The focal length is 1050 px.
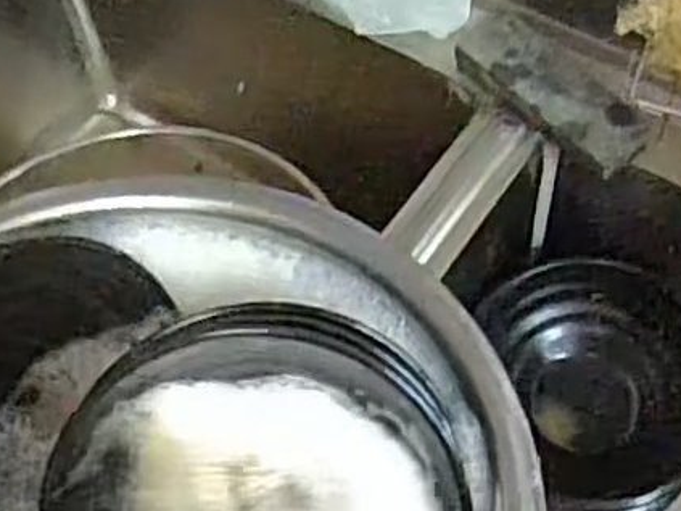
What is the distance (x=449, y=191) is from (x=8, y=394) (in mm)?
318

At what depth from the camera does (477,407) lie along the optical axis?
1.630 feet

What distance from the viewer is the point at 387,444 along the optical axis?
508mm

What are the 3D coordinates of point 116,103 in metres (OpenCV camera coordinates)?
(-0.236, -0.161, 1.122)

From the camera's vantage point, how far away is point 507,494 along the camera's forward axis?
1.553ft

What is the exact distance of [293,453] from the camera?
1.672 ft

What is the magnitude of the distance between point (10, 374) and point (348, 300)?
179 millimetres

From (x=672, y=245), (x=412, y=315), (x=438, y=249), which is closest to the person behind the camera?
(x=412, y=315)

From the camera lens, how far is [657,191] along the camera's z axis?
2.541ft

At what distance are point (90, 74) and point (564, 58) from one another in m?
0.546

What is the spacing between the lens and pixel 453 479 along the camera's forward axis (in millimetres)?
488

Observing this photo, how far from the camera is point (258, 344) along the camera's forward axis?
0.512m

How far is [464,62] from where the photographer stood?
30.34 inches

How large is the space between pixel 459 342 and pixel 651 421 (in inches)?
13.32

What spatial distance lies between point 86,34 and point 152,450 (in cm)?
66.5

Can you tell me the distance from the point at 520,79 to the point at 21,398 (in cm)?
39.6

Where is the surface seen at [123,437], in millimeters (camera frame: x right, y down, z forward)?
(-105, 88, 518)

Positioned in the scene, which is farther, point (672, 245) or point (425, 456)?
point (672, 245)

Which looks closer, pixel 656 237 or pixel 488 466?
pixel 488 466

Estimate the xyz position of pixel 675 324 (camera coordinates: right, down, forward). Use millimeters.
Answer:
(253, 52, 776)

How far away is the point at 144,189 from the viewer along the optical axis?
1.864 feet

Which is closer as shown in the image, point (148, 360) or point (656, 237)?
point (148, 360)

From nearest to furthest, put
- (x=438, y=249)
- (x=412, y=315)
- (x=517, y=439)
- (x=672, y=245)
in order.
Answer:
(x=517, y=439) < (x=412, y=315) < (x=438, y=249) < (x=672, y=245)
